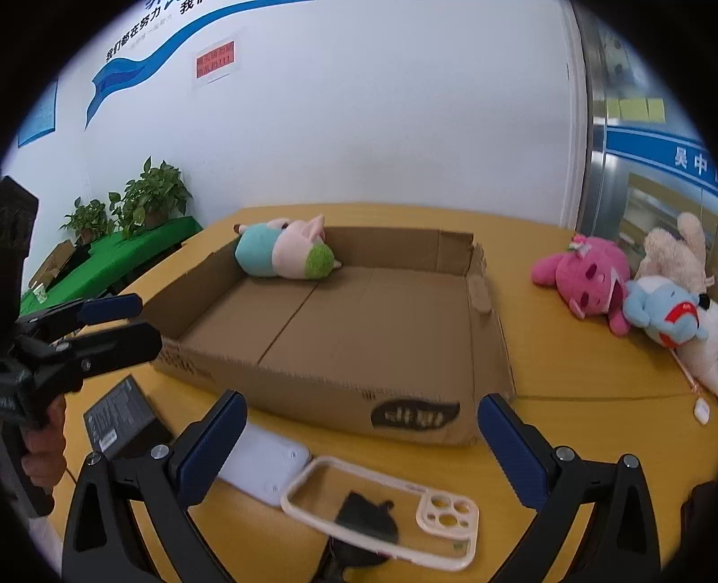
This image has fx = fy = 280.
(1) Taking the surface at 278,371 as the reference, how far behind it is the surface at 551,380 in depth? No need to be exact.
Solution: The gap is 7 centimeters.
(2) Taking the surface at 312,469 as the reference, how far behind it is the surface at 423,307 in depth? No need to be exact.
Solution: The gap is 19 centimeters.
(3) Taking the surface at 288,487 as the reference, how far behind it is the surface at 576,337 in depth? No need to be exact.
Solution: The gap is 15 centimeters.
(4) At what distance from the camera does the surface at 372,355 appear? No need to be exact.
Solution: Maybe 33 centimeters.
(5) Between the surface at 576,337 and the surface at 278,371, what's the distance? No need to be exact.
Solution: Roughly 42 centimeters.
